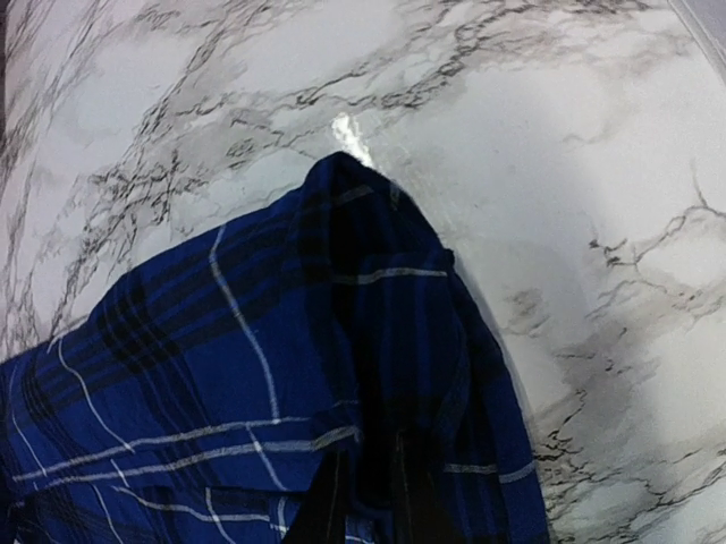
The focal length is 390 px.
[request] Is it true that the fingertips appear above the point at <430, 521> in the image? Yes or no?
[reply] yes
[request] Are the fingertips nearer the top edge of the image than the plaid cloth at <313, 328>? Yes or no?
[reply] no
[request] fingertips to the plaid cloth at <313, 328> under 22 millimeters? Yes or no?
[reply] no
